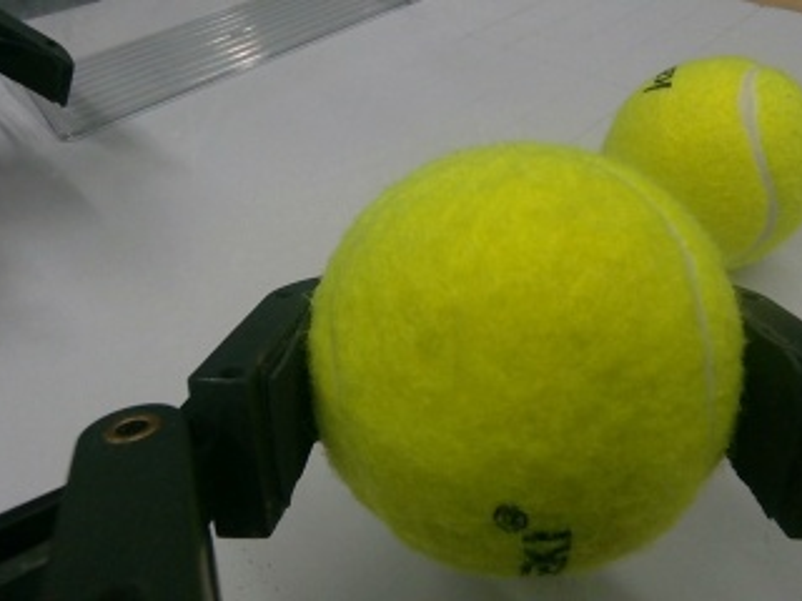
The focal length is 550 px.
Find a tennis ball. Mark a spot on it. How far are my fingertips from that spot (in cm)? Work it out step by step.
Where the fingertips would meet: pixel (507, 342), depth ≈ 11.2 cm
Tennis ball: pixel (527, 334), depth ≈ 6.6 cm
Forward = object depth - fingertip depth = 6.6 - 11.2 = -4.6 cm
Right of the fingertips ≈ -0.1 cm
Down from the fingertips ≈ -0.4 cm
Total distance = √(forward² + right² + down²) = √((-4.6)² + (-0.1)² + (-0.4)²) = 4.6 cm
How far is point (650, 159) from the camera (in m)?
0.153
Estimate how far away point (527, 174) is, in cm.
7.2
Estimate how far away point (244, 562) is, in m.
0.129
